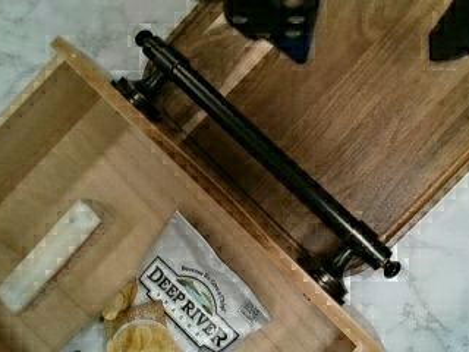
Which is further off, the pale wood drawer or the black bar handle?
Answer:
pale wood drawer
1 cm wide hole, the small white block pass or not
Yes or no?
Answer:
No.
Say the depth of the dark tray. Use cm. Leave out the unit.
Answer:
44.0
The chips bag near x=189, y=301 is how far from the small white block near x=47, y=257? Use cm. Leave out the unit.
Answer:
13.4
